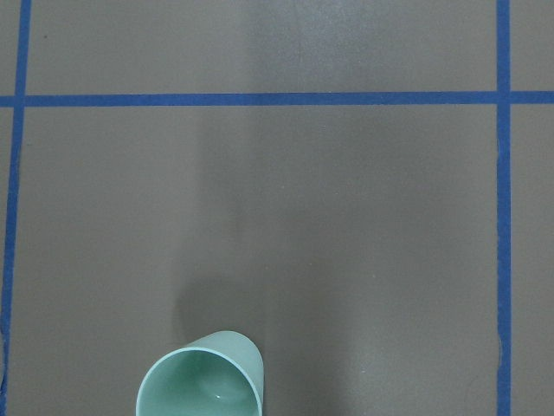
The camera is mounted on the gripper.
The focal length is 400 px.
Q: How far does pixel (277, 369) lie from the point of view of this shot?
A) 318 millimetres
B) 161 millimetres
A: A) 318 millimetres
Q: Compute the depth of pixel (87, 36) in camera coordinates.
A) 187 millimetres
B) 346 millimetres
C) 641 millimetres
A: B) 346 millimetres
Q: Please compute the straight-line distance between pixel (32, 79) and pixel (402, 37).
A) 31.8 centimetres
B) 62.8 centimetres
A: A) 31.8 centimetres
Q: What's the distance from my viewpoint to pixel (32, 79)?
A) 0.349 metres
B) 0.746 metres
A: A) 0.349 metres
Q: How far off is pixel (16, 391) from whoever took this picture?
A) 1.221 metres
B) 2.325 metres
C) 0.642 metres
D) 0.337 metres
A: D) 0.337 metres
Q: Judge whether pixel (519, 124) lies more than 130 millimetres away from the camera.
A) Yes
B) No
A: A) Yes
